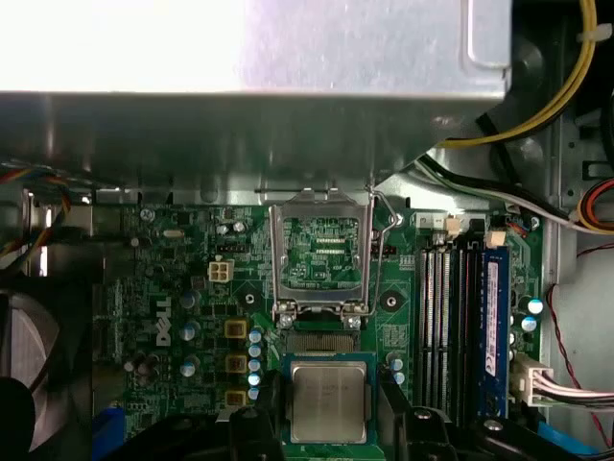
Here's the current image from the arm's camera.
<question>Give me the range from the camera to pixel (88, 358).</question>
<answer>153 millimeters</answer>
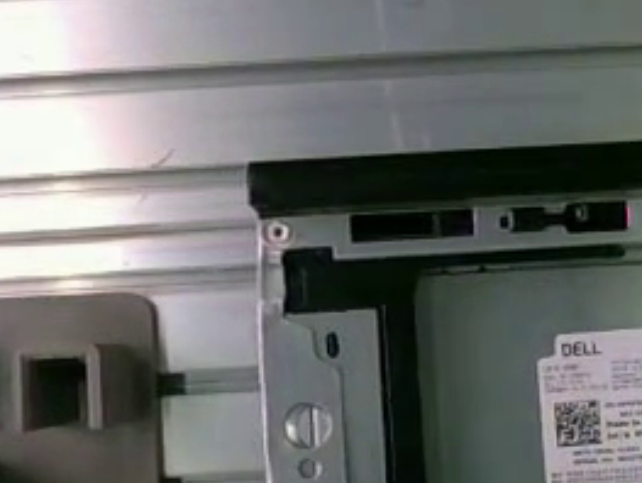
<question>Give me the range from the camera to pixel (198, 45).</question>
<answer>393 millimeters</answer>
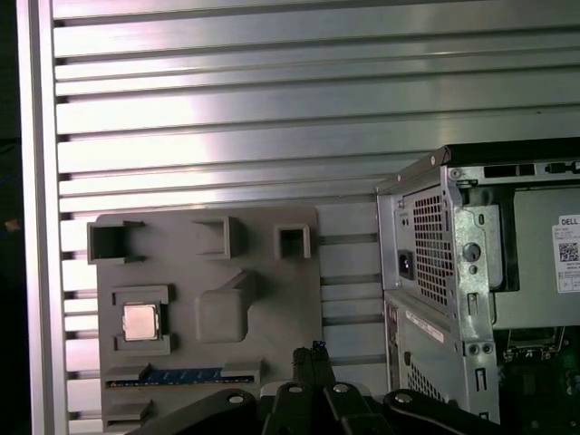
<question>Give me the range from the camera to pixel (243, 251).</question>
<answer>353 millimeters</answer>
